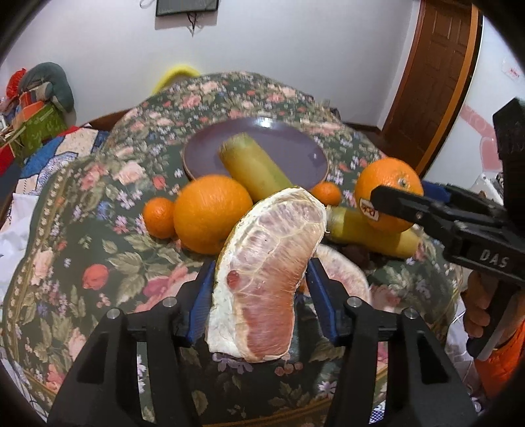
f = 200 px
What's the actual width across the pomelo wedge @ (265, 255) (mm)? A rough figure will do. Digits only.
49
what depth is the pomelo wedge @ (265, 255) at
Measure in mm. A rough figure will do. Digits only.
108
